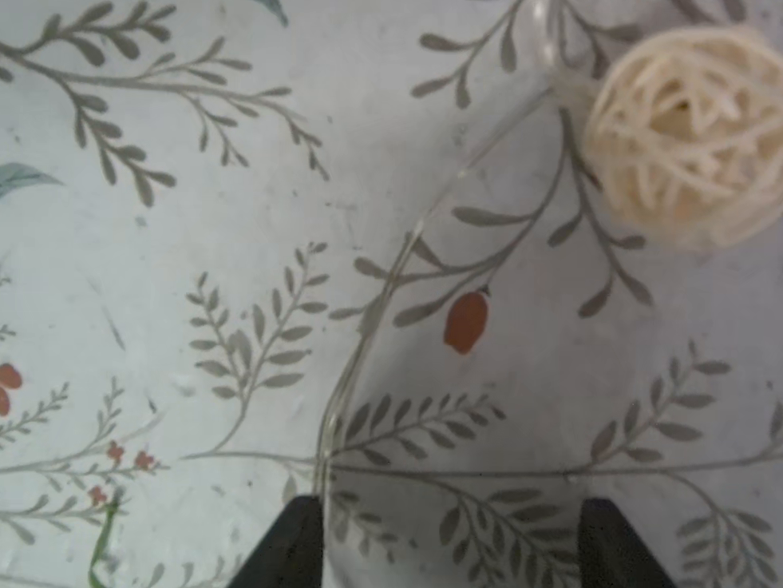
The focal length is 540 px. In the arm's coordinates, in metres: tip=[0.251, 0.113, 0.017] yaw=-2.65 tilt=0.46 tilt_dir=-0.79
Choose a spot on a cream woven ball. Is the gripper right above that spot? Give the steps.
Cream woven ball: pixel (705, 114)
Spot straight below the gripper: (461, 505)
Error right in the image ≈ 0.036 m
Error up in the image ≈ 0.065 m
Image right, in the arm's axes = (cos(yaw), sin(yaw)) = (cos(-2.65), sin(-2.65)) = (-0.882, -0.472)
Image up, in the arm's axes = (-sin(yaw), cos(yaw)) = (0.472, -0.882)
Move = error right * image right + error up * image up = 0.036 * (-0.882, -0.472) + 0.065 * (0.472, -0.882) = (-0.001, -0.074) m
Goal = tip + move = (0.251, 0.113) + (-0.001, -0.074) = (0.250, 0.039) m
Length of the move = sqrt((-0.001)^2 + (-0.074)^2) = 0.074 m
Lined up (within 0.02 m)? 0.074 >= 0.02, so no
